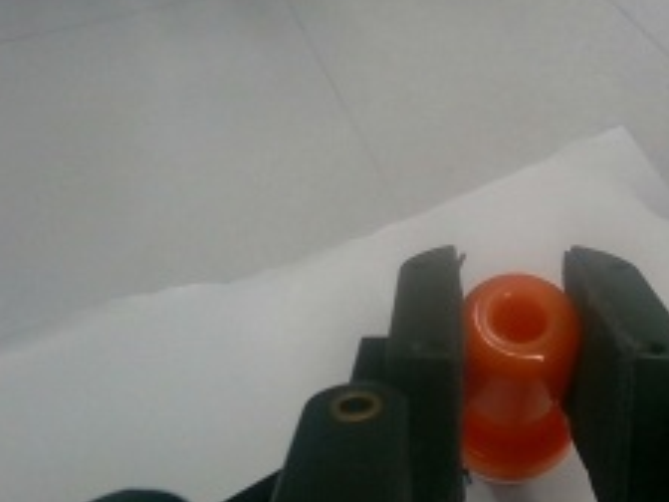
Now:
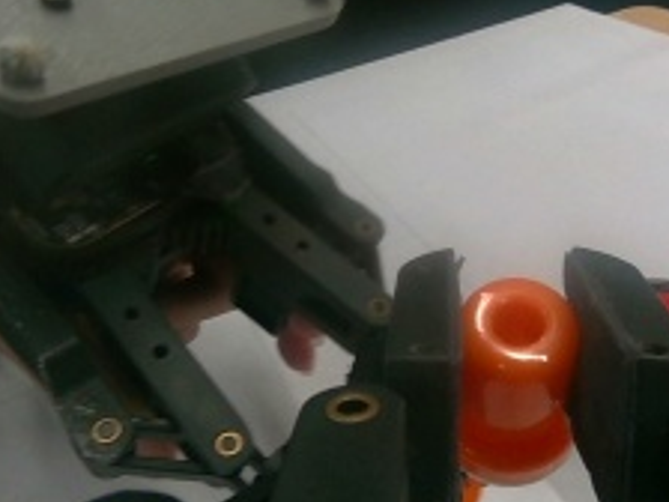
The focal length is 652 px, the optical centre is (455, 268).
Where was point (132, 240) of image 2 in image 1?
out of view
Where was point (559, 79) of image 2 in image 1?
out of view
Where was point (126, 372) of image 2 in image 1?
out of view
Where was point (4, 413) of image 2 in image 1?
out of view
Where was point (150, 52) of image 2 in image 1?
out of view
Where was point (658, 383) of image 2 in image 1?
on the gripper
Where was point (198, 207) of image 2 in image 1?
out of view
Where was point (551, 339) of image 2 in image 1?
moved
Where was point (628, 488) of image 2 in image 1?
on the gripper
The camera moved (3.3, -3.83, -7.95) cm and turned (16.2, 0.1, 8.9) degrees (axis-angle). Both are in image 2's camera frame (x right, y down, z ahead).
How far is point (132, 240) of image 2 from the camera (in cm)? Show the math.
In image 1: out of view, so can't triangulate
Depth ~ 13.9 cm
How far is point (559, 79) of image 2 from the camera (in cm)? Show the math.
In image 1: out of view, so can't triangulate
Depth ~ 47.0 cm
